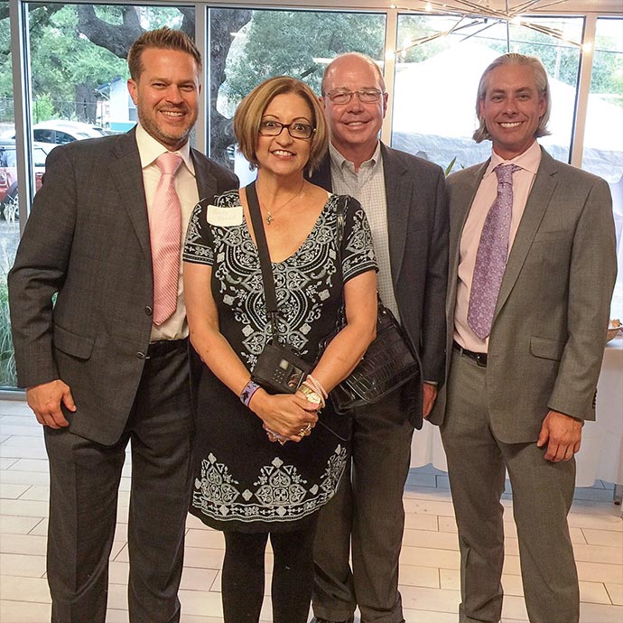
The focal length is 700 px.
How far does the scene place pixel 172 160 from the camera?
1.97 meters

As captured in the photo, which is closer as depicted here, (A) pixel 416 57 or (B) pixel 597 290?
(B) pixel 597 290

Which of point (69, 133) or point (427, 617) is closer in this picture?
point (427, 617)

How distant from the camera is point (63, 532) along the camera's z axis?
199 cm

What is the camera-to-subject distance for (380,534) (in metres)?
2.21

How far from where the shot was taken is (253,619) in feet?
6.14

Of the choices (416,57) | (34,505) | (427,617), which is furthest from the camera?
(416,57)

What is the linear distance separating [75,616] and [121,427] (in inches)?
23.6

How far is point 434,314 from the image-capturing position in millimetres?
2111

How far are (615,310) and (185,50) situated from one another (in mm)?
3396

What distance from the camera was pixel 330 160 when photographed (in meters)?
2.13

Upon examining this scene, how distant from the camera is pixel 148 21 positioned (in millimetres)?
4418

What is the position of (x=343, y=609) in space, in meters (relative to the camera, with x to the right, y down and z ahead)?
(0.11, 1.00, 2.34)

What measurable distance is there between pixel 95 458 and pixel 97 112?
10.5 feet

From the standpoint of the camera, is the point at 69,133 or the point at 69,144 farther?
the point at 69,133

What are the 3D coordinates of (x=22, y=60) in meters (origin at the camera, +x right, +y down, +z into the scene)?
(-1.83, -1.58, 4.43)

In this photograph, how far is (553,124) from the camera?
426 centimetres

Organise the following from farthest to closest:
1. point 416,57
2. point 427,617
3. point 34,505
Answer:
point 416,57, point 34,505, point 427,617

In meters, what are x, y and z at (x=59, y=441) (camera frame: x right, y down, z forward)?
(-0.70, 0.36, 1.95)

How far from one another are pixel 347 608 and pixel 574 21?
3.54 m

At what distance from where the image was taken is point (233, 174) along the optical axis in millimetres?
2205

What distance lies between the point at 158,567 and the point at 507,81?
70.0 inches

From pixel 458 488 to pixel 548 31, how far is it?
2.01 m
